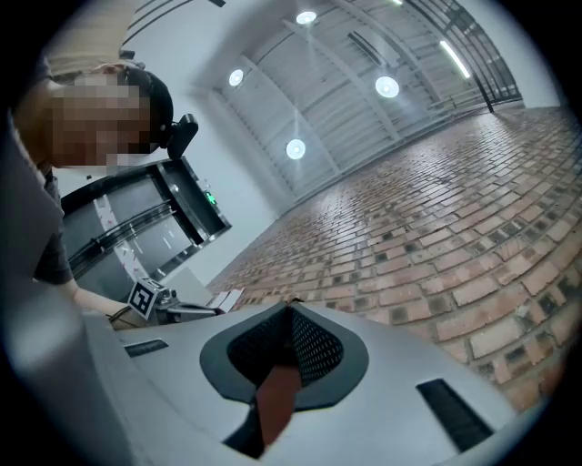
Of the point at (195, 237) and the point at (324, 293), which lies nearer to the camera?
point at (324, 293)
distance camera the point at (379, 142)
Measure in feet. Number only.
10.1
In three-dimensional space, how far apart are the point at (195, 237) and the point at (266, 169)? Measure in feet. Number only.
10.2
